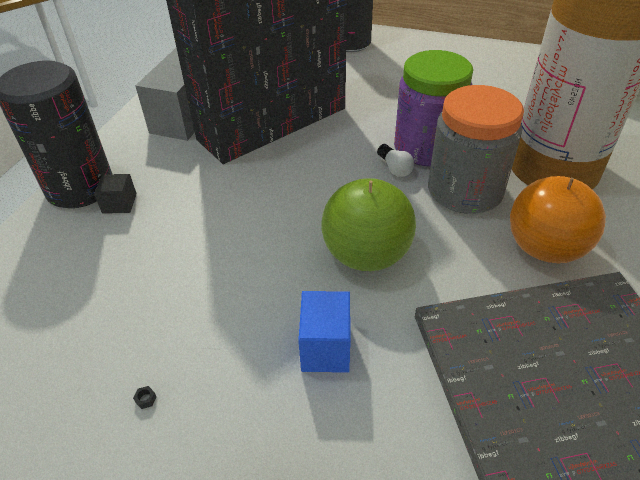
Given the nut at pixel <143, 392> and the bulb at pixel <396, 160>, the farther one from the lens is the bulb.
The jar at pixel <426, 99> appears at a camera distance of 20 inches.
